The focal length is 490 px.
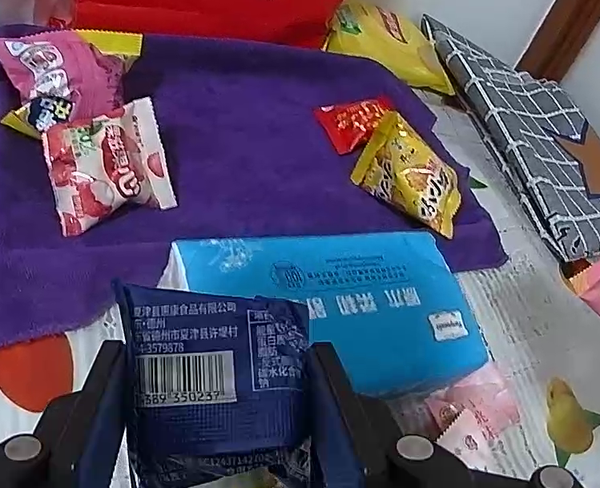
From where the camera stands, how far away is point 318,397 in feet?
0.327

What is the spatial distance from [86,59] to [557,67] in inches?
28.22

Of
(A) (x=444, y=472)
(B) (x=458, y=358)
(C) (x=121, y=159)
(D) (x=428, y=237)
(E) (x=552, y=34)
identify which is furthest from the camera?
(E) (x=552, y=34)

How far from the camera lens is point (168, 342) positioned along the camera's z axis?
0.103m

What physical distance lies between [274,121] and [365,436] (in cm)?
33.3

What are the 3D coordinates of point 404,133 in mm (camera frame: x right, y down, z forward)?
(72, -73, 323)

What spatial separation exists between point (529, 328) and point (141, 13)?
0.397 metres

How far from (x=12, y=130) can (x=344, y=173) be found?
0.784 feet

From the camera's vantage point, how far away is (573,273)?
42.9 cm

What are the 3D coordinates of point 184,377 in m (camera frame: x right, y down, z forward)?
(-0.024, 0.028, 0.100)

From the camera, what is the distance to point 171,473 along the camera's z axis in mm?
97

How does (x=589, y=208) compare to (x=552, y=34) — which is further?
(x=552, y=34)

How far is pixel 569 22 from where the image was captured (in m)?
0.627

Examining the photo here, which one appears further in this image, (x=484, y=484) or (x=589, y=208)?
(x=589, y=208)

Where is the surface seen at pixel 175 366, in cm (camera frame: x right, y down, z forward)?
(-2.6, 2.6, 10.1)

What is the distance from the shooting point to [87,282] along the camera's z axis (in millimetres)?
218

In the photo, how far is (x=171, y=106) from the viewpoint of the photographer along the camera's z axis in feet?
1.158

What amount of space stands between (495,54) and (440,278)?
0.582 metres

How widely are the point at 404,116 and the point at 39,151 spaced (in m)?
0.296

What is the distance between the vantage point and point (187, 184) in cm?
31.0

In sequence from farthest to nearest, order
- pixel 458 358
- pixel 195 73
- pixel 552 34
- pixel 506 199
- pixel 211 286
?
pixel 552 34 > pixel 506 199 > pixel 195 73 > pixel 458 358 > pixel 211 286

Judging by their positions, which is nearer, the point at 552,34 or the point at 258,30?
the point at 258,30

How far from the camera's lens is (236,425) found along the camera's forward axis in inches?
3.88
